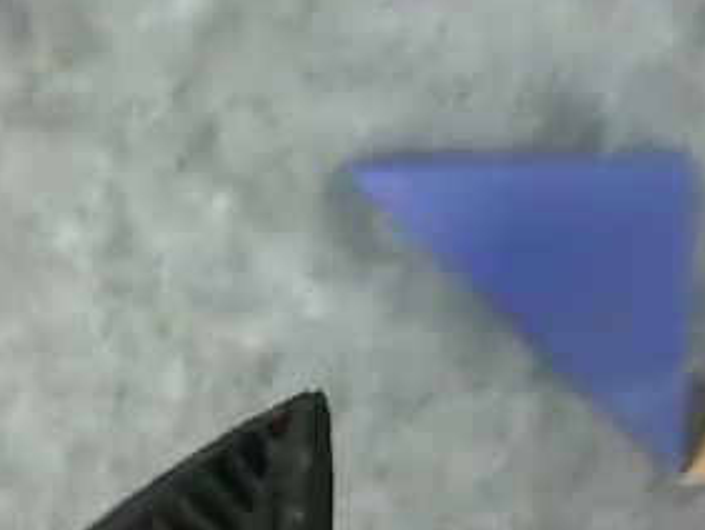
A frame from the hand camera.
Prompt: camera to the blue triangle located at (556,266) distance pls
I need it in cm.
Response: About 15.9 cm.

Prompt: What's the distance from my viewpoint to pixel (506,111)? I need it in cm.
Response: It's roughly 16.0 cm from the lens.

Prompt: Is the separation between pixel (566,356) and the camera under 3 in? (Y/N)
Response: N

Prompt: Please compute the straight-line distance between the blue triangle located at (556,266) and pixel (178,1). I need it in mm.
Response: 64 mm or so.

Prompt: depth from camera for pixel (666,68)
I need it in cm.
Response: Somewhere near 16.0 cm.

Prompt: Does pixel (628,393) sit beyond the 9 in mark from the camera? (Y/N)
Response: N

